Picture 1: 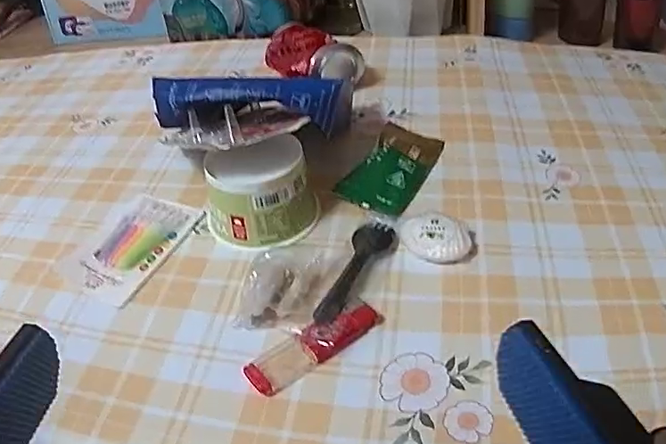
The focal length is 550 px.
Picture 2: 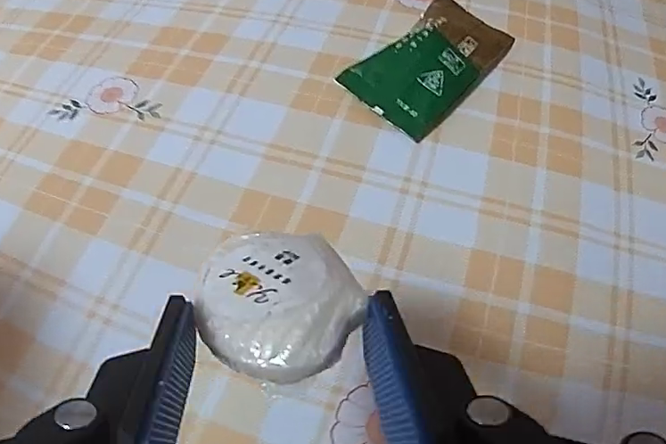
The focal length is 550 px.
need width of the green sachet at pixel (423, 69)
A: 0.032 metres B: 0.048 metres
B

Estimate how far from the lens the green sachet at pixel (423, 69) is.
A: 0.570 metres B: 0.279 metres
B

